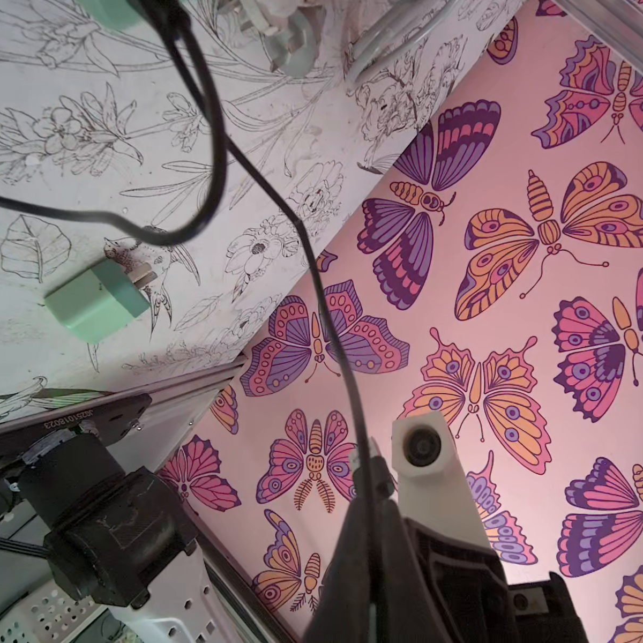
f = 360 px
To bring the tool in line with the green adapter at pixel (97, 302), nudge it left.
